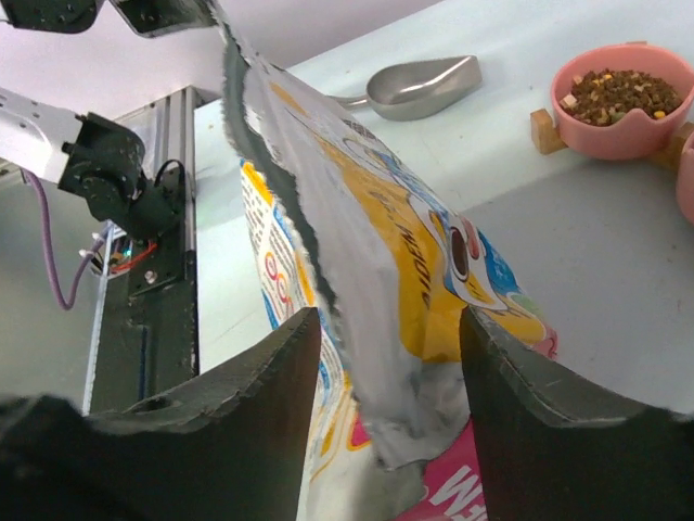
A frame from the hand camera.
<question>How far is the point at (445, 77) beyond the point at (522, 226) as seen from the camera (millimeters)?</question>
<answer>132mm</answer>
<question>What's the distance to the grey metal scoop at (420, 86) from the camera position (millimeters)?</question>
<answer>586mm</answer>
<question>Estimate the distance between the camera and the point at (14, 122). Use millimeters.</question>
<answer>471mm</answer>
